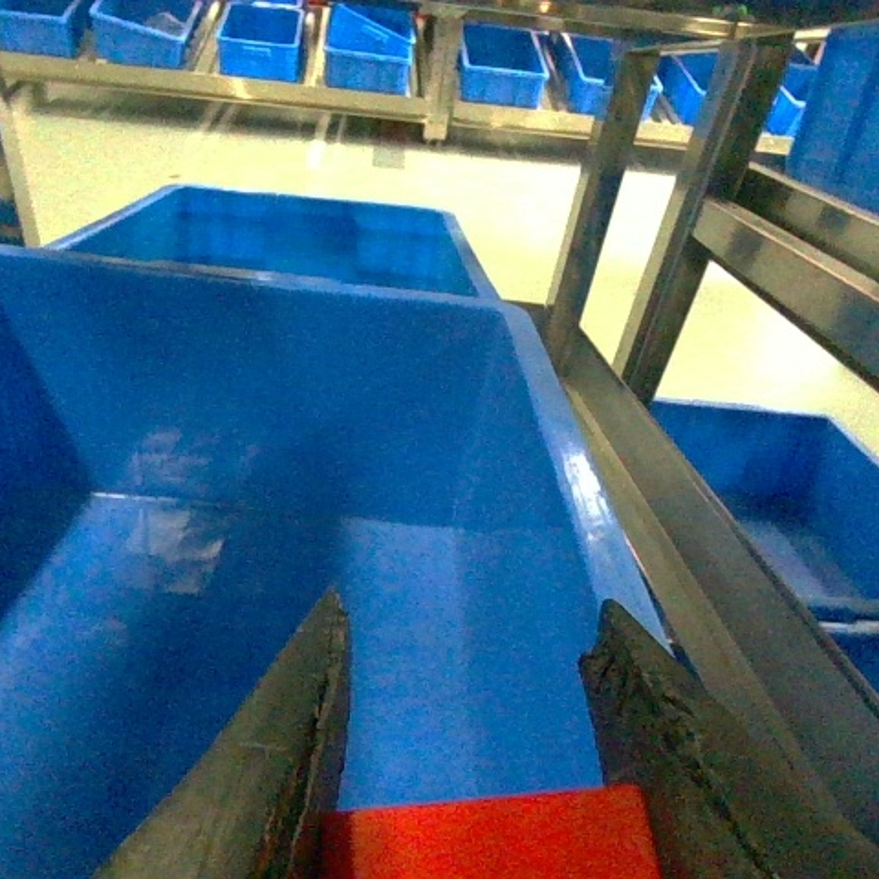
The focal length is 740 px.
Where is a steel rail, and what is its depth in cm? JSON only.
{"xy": [683, 531], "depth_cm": 57.0}
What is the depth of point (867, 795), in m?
0.354
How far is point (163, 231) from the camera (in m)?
0.758
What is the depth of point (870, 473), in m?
1.075
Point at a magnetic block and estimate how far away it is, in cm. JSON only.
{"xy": [491, 834], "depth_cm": 6.8}
